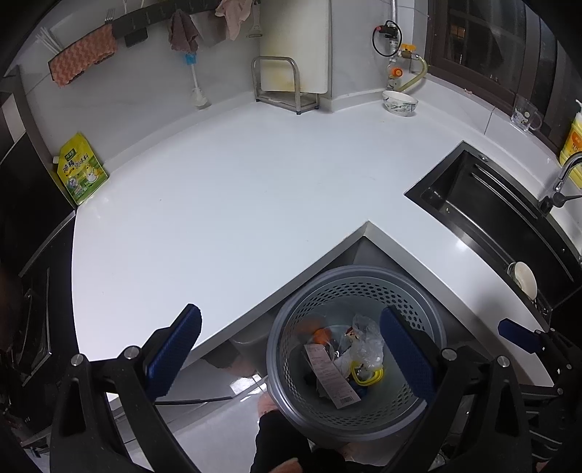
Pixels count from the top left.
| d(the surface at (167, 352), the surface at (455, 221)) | 29.2 in |
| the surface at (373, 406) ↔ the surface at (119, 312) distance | 17.2 in |
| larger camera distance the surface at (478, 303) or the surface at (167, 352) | the surface at (478, 303) |
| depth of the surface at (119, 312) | 9.3 in |
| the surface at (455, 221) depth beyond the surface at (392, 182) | 7.6 in |
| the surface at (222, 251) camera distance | 11.3 in |
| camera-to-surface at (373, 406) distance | 11.7 in |
